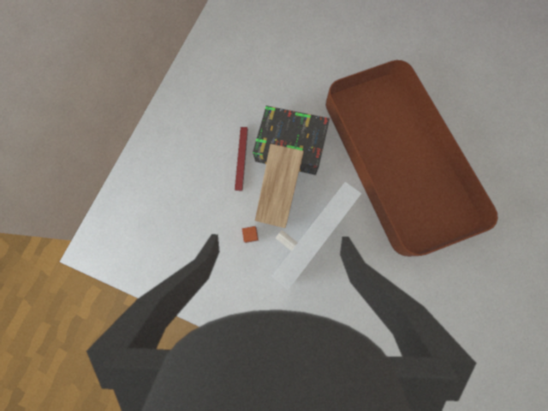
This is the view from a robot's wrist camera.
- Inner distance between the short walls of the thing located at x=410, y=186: 36 cm
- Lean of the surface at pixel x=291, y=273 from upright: 90°
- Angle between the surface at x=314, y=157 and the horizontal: 0°
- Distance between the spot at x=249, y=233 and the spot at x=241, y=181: 11 cm
